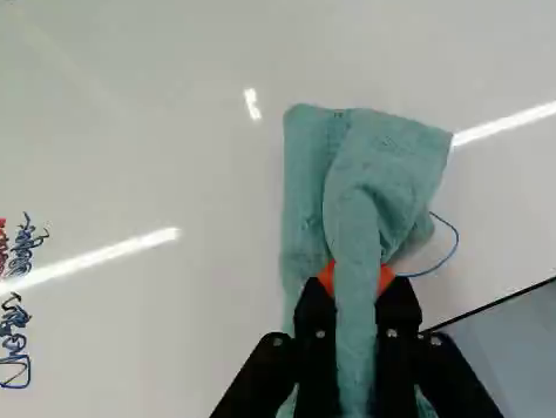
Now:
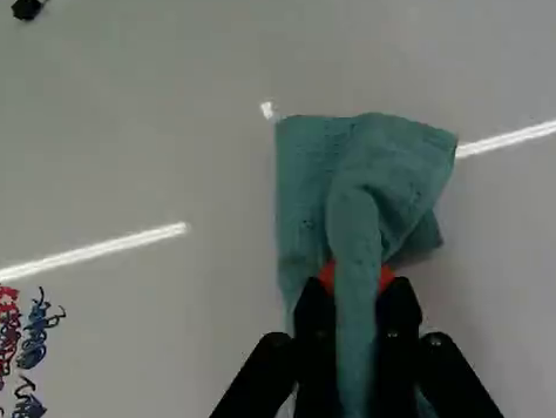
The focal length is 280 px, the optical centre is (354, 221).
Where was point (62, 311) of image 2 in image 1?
[46, 232]
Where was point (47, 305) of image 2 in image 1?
[32, 229]
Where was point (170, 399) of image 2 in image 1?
[146, 296]
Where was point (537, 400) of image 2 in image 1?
[474, 274]
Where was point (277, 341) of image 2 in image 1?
on the gripper
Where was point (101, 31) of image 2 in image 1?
out of view
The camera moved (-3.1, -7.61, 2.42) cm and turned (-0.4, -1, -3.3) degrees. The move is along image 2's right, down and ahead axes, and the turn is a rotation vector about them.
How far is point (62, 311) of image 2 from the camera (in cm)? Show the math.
Match in image 1: (46, 232)
Lens distortion: too large to triangulate
Estimated depth: about 20.9 cm
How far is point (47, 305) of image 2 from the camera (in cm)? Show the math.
Match in image 1: (32, 229)
Lens distortion: too large to triangulate
Estimated depth: about 21.0 cm
